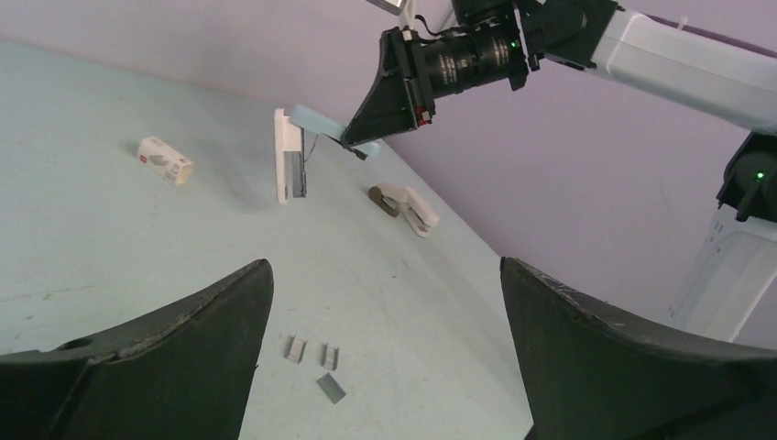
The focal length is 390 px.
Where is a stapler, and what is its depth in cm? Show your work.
Location: (398, 201)
Edges: (377, 185), (435, 226)
Apparent size = sqrt((435 - 377)**2 + (226 - 185)**2) = 71 px
Physical size ~ 12.3 cm
Depth = focal length * physical size / apparent size = 390 * 12.3 / 71 = 67.6 cm
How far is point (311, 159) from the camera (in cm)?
68.9
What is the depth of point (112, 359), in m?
0.064
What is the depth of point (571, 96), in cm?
78.5
